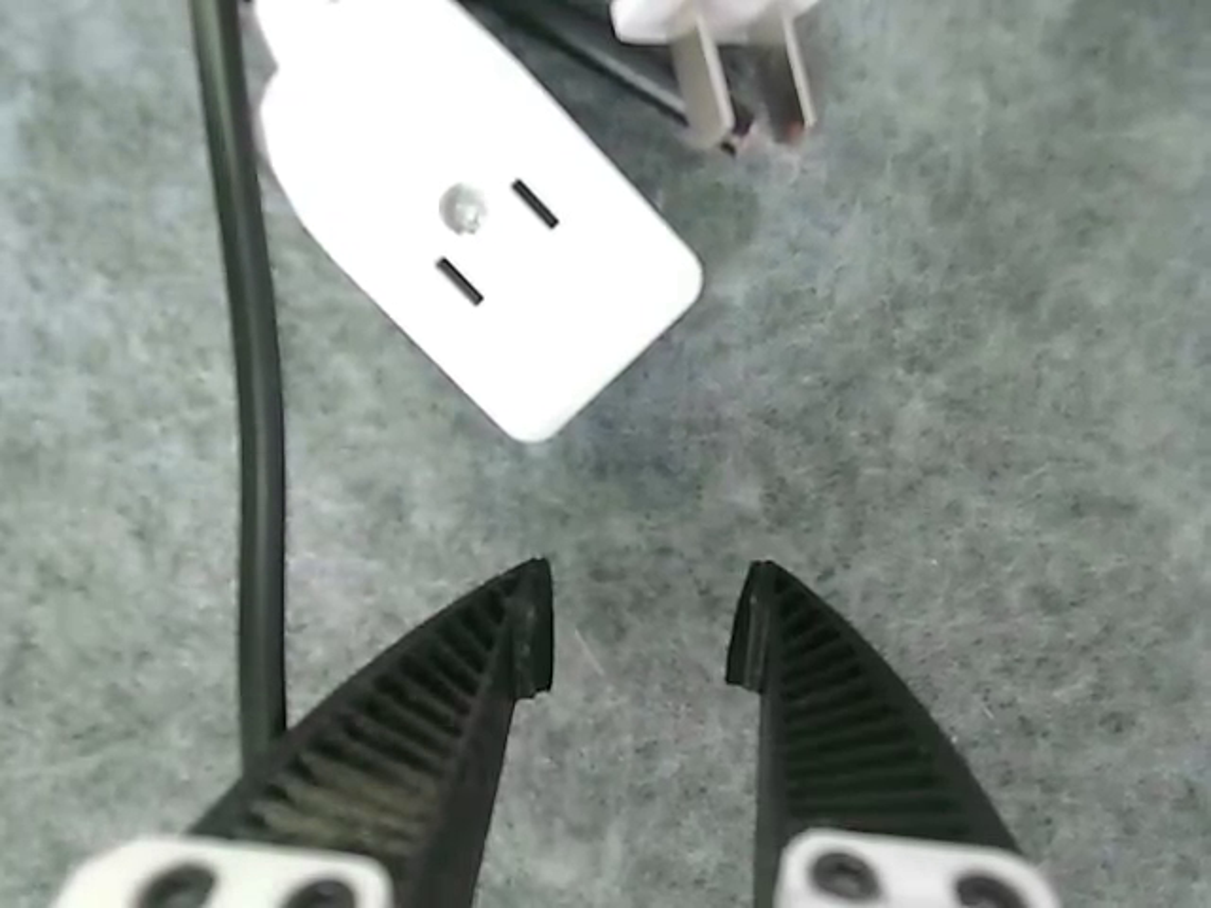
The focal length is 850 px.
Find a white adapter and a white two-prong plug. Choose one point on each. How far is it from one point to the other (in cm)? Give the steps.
White adapter: at (422, 156), depth ≈ 9.4 cm
White two-prong plug: at (691, 27), depth ≈ 9.9 cm
Gap across the image ≈ 3.4 cm
Depth gap = 9.9 − 9.4 = 0.5 cm
Distance = √(gap across the image² + depth gap²) = √(3.4² + 0.5²) = 3.4 cm
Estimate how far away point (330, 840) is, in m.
0.077
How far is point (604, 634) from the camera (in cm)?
13.2
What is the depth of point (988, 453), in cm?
12.9
